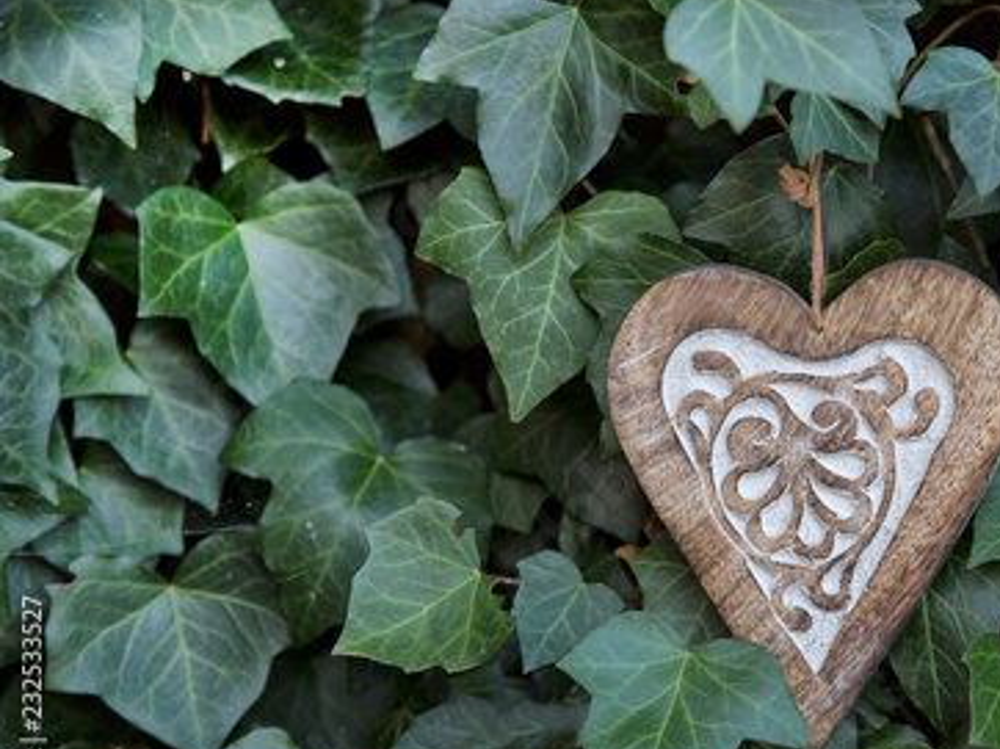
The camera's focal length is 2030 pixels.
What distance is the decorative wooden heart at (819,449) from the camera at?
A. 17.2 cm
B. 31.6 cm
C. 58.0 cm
C

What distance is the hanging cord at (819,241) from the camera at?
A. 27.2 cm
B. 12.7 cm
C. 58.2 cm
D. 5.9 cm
C

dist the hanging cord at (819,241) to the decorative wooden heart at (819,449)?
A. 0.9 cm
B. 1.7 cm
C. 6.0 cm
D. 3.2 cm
C

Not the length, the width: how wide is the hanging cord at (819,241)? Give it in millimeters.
4 mm.

